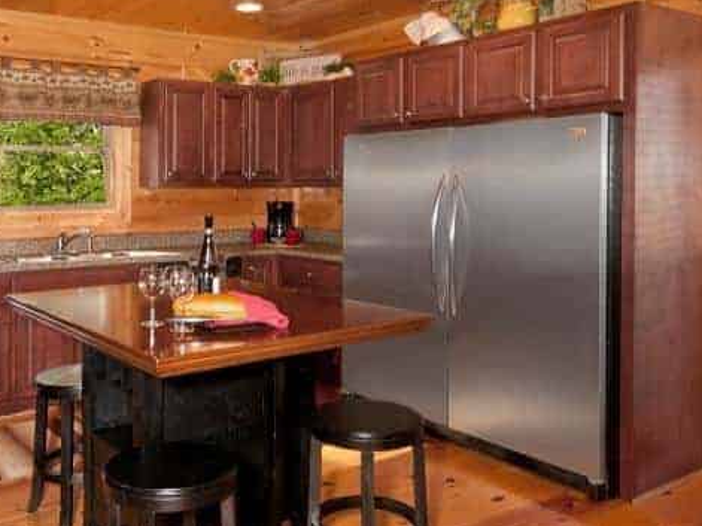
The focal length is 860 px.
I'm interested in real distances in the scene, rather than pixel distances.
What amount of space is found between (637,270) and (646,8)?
104cm

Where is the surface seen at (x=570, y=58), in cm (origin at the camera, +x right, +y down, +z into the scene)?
(90, -85, 369)

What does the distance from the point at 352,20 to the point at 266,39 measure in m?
0.87

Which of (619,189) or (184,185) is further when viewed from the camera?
(184,185)

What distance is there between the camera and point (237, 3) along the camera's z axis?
5.00 meters

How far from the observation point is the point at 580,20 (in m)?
3.65

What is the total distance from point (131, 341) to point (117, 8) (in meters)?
3.44

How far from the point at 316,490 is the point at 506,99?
2055mm

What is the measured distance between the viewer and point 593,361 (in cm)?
359

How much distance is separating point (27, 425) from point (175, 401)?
7.62 feet

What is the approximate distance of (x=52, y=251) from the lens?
5.20 meters

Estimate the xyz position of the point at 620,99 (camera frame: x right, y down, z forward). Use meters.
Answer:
(1.06, -0.65, 3.51)

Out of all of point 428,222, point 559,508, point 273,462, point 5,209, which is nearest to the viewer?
point 273,462

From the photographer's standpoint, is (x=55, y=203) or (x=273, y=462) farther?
(x=55, y=203)

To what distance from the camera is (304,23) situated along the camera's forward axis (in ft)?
18.4

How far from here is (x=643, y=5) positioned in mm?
3505

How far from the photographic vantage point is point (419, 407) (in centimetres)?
439

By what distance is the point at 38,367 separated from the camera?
4642 millimetres

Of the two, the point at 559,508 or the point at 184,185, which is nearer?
the point at 559,508

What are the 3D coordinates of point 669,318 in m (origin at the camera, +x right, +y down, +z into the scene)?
(1.34, 0.24, 3.77)

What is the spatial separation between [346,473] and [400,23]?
297cm

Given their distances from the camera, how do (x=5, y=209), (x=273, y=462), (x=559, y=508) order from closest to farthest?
1. (x=273, y=462)
2. (x=559, y=508)
3. (x=5, y=209)

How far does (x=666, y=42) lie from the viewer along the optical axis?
3621mm
